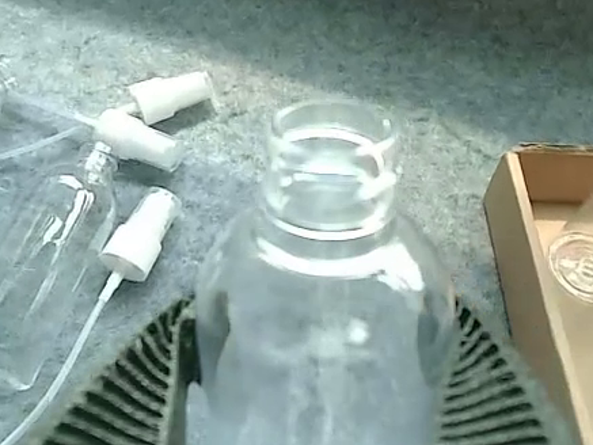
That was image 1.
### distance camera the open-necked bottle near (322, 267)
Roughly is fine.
About 106 millimetres

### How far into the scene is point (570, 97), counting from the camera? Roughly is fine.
About 365 millimetres

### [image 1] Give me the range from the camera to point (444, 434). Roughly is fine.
About 93 millimetres

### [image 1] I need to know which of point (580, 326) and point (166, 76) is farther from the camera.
Point (166, 76)

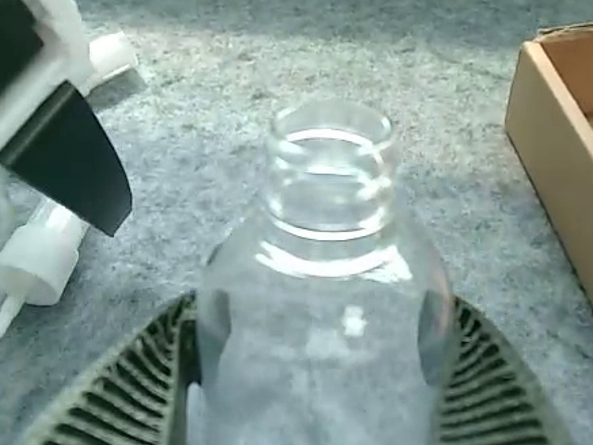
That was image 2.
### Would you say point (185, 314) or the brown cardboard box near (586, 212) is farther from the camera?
The brown cardboard box near (586, 212)

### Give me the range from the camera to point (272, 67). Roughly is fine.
About 271 millimetres

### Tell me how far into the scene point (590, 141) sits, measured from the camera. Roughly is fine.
About 182 millimetres

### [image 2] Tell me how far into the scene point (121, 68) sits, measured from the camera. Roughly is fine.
About 262 millimetres

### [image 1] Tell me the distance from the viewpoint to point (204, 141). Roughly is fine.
About 330 millimetres

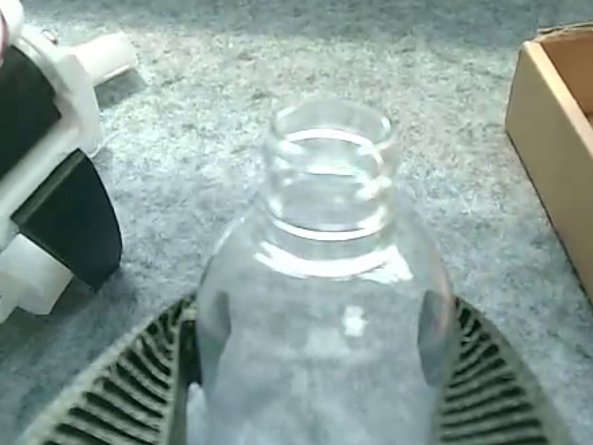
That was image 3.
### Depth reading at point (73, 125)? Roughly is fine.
About 151 millimetres

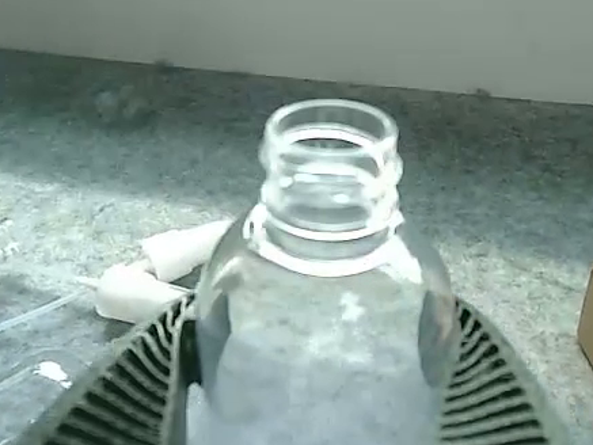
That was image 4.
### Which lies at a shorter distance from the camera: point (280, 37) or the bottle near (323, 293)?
The bottle near (323, 293)

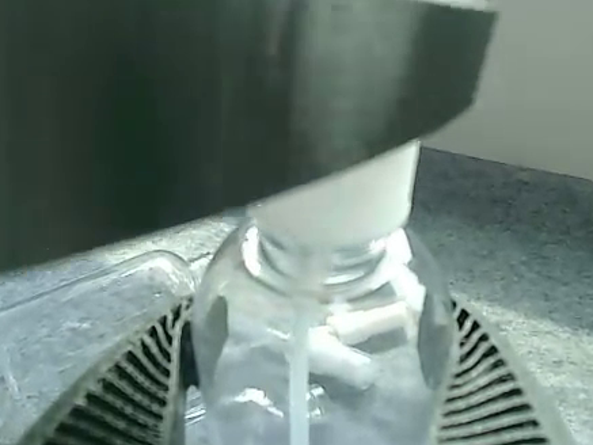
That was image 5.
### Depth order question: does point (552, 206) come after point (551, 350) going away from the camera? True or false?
True

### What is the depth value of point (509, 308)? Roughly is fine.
About 332 millimetres

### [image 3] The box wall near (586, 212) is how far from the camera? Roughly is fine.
About 188 millimetres

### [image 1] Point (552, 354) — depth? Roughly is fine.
About 243 millimetres

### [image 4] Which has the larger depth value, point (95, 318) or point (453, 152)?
Point (453, 152)

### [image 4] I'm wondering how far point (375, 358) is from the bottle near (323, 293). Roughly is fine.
About 13 millimetres

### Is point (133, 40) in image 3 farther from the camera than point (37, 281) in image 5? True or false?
False

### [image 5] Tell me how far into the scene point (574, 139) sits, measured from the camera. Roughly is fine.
About 438 millimetres

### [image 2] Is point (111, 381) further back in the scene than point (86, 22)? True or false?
False

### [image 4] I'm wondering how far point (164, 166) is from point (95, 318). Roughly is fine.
About 124 millimetres

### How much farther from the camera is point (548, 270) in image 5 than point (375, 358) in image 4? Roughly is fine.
258 millimetres

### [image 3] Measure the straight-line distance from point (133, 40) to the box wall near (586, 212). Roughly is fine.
About 210 millimetres

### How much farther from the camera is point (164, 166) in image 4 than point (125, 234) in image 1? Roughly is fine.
97 millimetres

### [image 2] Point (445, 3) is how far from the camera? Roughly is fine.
About 291 millimetres

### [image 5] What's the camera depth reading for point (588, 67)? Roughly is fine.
About 410 millimetres

